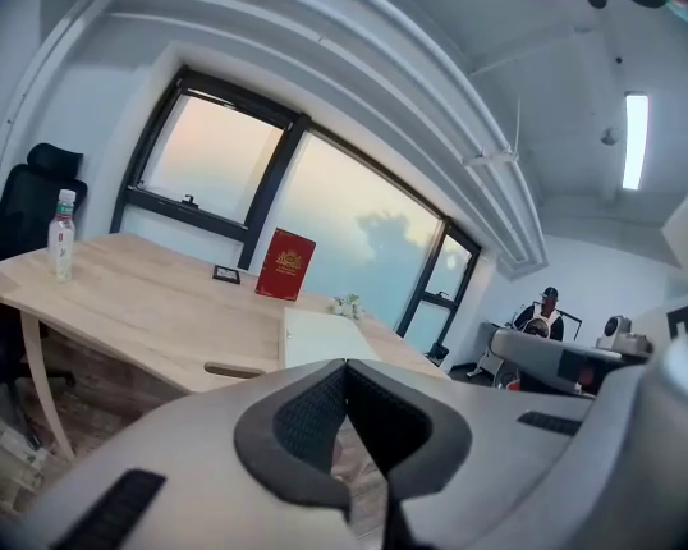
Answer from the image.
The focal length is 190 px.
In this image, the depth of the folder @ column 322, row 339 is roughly 0.47 meters.
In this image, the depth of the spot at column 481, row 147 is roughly 1.00 meters.
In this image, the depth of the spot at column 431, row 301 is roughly 2.13 meters.
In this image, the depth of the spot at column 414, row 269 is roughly 1.94 meters.
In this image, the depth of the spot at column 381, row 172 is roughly 1.43 meters.
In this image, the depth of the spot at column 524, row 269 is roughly 2.41 meters.
